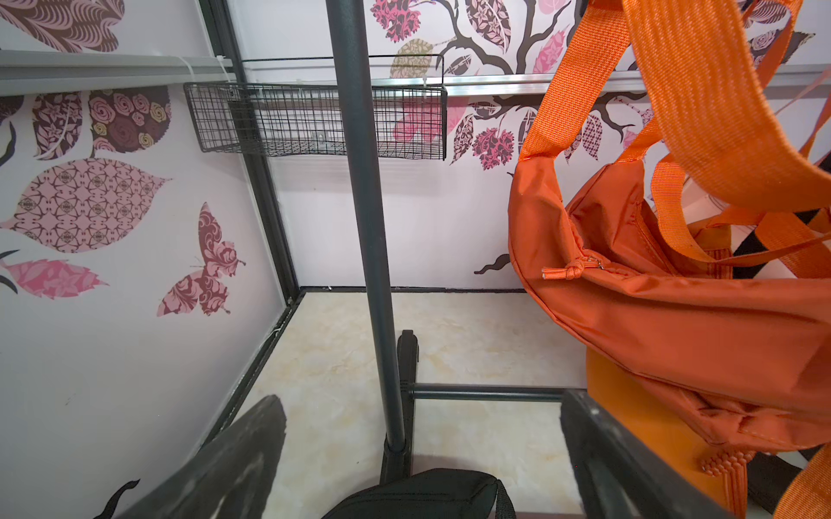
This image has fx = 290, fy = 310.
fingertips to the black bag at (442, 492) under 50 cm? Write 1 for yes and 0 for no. 1
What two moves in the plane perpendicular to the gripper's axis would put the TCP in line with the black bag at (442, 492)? Right 2.7 cm and down 27.1 cm
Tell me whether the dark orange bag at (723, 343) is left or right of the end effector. Right
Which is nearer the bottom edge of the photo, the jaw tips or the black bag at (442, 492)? The black bag at (442, 492)
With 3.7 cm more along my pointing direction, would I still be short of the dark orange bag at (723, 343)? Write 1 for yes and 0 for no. 1
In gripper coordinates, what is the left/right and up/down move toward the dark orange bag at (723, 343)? Right 21.2 cm and down 5.8 cm
